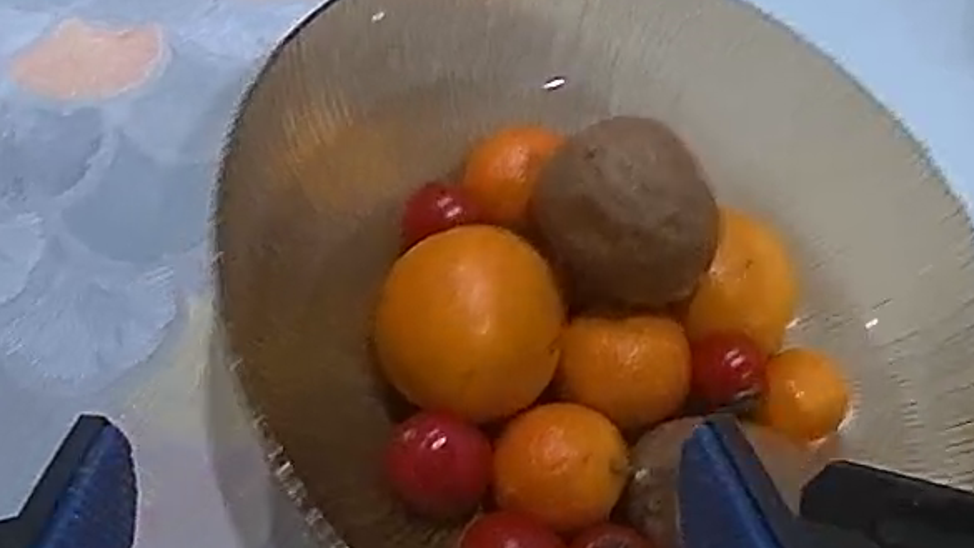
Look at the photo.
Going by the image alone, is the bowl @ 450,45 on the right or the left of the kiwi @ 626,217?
Left.
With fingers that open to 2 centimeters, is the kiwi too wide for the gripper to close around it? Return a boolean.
True
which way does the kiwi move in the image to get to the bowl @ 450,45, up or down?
Up.
